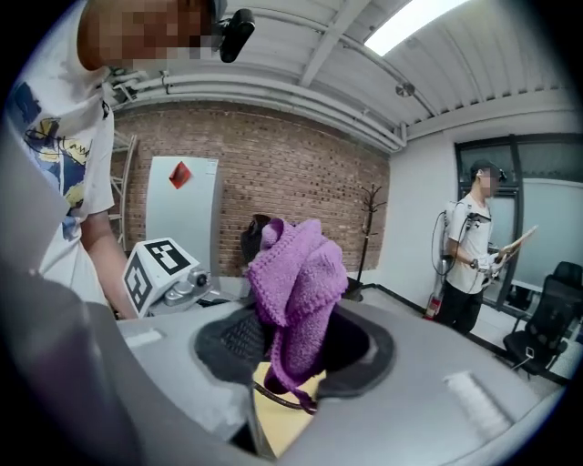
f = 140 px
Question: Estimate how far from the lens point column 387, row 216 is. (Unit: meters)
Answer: 2.21m.

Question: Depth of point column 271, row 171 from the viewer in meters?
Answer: 1.51m.

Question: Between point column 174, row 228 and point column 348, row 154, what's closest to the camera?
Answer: Point column 174, row 228.

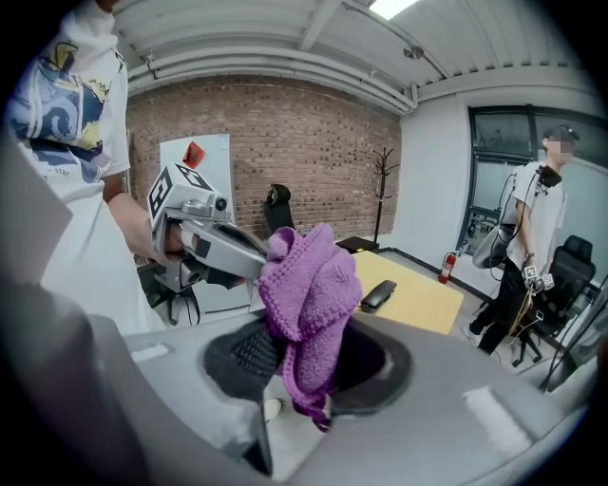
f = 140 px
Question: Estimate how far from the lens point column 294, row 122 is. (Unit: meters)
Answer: 1.38m.

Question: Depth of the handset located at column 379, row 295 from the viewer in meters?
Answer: 0.41m.

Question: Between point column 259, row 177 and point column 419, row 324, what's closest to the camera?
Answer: Point column 419, row 324.

